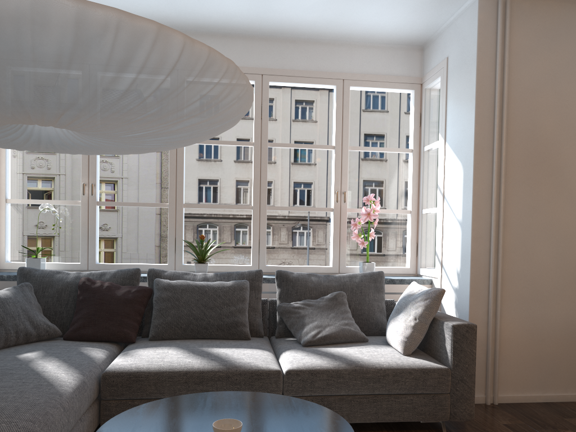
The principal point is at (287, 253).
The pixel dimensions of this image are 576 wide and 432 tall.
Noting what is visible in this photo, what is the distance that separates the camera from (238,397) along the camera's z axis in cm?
199

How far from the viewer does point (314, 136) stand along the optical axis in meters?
57.1

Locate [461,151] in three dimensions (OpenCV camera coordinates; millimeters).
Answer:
(1244, -734, 3565)

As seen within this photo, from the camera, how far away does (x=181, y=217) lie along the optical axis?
409 cm

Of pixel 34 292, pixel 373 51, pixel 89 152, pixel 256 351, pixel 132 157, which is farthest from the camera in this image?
pixel 132 157

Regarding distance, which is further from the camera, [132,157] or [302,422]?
[132,157]

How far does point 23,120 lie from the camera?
1.47 metres

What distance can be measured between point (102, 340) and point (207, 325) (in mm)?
663

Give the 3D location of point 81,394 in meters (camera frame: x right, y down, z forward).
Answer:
(-0.96, 0.66, 2.32)

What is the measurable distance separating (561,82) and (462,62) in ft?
2.24

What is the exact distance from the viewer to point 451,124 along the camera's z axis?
12.3 ft

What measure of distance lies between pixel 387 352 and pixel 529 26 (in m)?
2.42

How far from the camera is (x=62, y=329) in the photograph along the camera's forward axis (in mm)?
3267

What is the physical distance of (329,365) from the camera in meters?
2.76

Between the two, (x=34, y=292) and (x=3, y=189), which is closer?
(x=34, y=292)

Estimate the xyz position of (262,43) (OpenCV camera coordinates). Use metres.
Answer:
(-0.21, -1.74, 4.13)

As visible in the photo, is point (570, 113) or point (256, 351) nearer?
point (256, 351)

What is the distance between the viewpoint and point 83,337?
313cm

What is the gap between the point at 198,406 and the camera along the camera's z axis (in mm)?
1876

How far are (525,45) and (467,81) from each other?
0.44 m

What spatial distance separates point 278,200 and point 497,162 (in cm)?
5501

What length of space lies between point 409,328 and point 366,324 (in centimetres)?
55

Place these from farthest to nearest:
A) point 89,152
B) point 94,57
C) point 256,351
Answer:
1. point 256,351
2. point 89,152
3. point 94,57
